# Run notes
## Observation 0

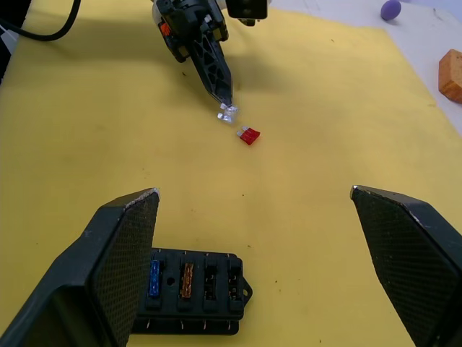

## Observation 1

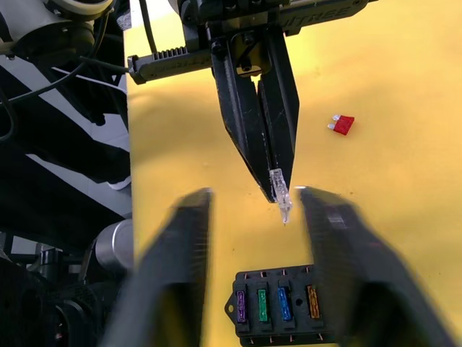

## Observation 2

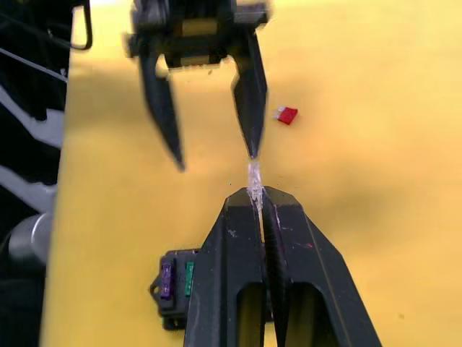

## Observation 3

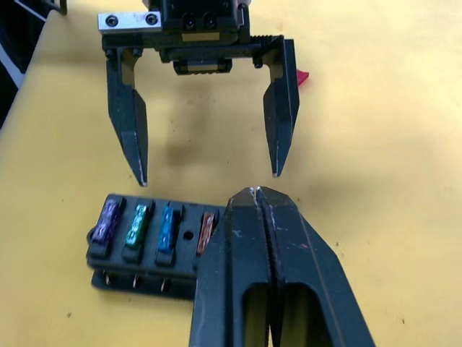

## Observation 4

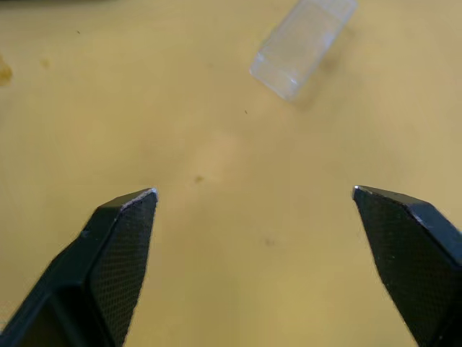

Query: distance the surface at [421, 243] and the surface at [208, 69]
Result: As the crow flies, the surface at [421, 243] to the surface at [208, 69] is 16.3 cm.
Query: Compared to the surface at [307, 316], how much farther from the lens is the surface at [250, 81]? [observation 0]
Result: The surface at [250, 81] sits deeper in the scene than the surface at [307, 316], by 11.8 cm.
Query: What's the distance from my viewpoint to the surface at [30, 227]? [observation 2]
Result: The distance between the camera and the surface at [30, 227] comes out to 39.0 cm.
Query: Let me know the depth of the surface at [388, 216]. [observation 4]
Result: Along the camera's viewing axis, the surface at [388, 216] is 8.1 cm out.
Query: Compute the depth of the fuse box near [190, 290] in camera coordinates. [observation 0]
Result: The fuse box near [190, 290] is at a depth of 16.5 cm.
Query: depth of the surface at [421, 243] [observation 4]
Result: Seen from the camera, the surface at [421, 243] lies at a depth of 6.7 cm.
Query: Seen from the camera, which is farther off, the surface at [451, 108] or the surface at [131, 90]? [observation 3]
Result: Comparing how far the surface at [451, 108] and the surface at [131, 90] are from the camera, the farther is the surface at [451, 108].
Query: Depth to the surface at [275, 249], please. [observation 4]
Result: The distance between the camera and the surface at [275, 249] comes out to 13.3 cm.
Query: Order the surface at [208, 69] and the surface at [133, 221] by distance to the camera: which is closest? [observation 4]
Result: Looking at the surface at [208, 69] and the surface at [133, 221], what sits nearer the lens is the surface at [133, 221].
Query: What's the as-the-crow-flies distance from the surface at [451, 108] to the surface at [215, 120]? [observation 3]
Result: The surface at [451, 108] and the surface at [215, 120] sit about 18.1 cm from each other.
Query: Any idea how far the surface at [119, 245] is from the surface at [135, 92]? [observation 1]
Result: distance from the surface at [119, 245] to the surface at [135, 92] is roughly 23.0 cm
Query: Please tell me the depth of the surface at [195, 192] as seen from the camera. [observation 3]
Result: The depth of the surface at [195, 192] is 17.9 cm.
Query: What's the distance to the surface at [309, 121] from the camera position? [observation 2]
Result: From the lens, the surface at [309, 121] is about 25.2 cm away.
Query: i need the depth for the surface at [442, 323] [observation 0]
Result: The surface at [442, 323] sits 6.2 cm from the camera.
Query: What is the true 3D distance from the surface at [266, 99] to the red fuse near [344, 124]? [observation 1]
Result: The surface at [266, 99] and the red fuse near [344, 124] sit about 15.7 cm from each other.
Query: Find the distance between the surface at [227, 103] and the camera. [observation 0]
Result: From where the picture was taken, the surface at [227, 103] is about 27.6 cm away.
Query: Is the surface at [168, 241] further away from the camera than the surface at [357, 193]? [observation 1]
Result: nope
